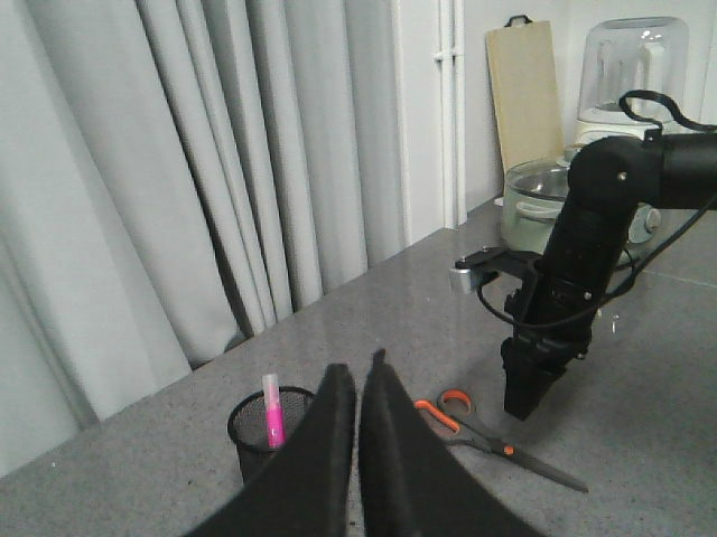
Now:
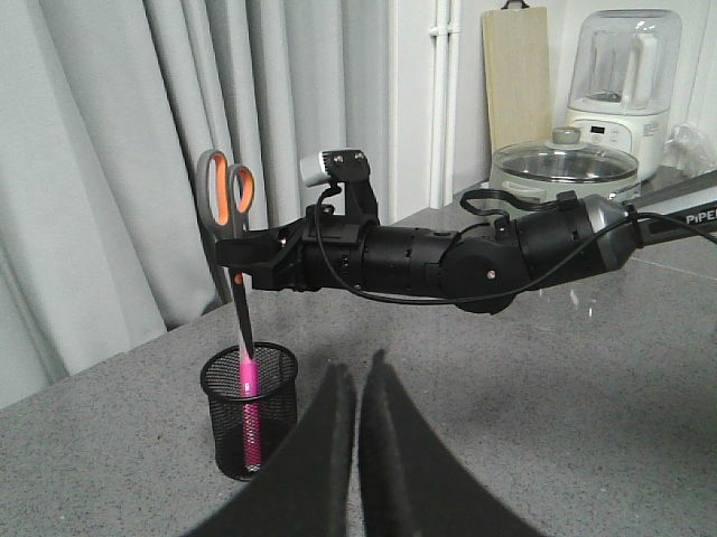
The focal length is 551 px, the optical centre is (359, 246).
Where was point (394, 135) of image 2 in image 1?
[406, 160]
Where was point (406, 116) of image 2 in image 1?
[416, 141]
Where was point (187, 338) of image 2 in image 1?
[212, 377]
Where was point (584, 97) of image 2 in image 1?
[593, 108]
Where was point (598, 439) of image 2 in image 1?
[629, 468]
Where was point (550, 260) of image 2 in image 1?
moved
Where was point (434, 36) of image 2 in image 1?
[439, 60]
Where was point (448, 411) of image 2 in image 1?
[475, 444]
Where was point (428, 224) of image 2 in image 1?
[444, 244]
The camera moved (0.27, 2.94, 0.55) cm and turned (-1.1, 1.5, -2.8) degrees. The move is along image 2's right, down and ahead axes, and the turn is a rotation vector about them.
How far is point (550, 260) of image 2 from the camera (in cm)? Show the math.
Same point in image 1: it moved, so can't triangulate
Estimated depth: about 38.1 cm
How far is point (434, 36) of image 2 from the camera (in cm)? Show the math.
Same point in image 1: (439, 60)
Lens distortion: small
Corrected for the turn = (439, 60) rotated by (1.1, -1.5, 2.8) degrees = (434, 53)
Parallax in y = 53 - 36 = 17 px
Pixels from centre = 53 - 246 = -193 px
Depth = (focal length * move down - pixels from centre * move ahead) / parallax = (551 * 2.94 - (-193) * 0.55) / 17 = (1619.94 - (-106.15)) / 17 = 1726.09 / 17 = 101.5 cm
